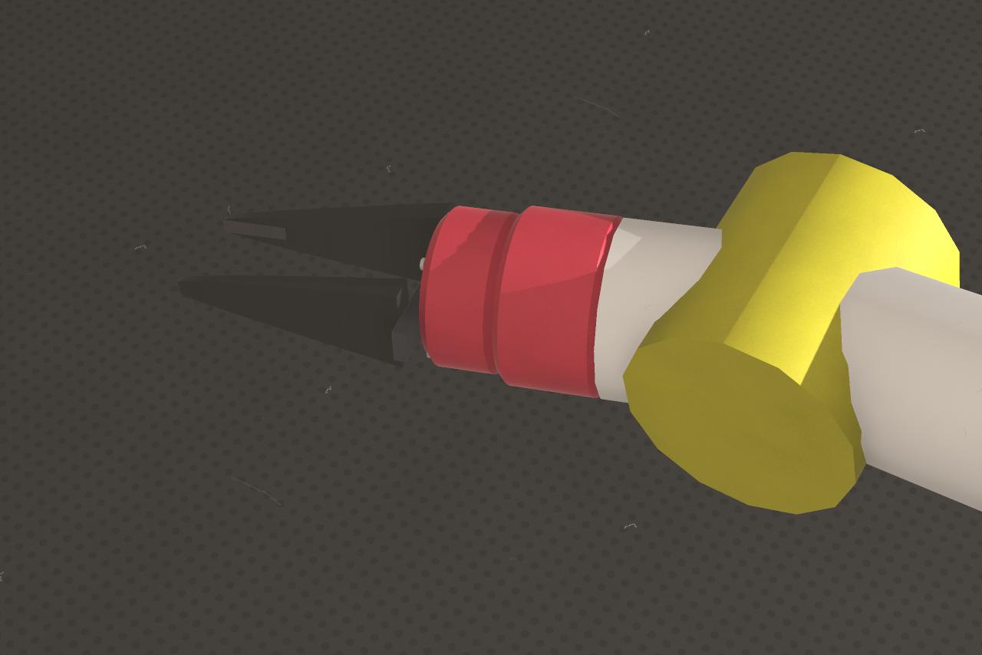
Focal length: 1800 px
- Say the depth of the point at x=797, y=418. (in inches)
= 25
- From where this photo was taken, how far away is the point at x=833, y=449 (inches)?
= 25
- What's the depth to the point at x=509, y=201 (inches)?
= 43
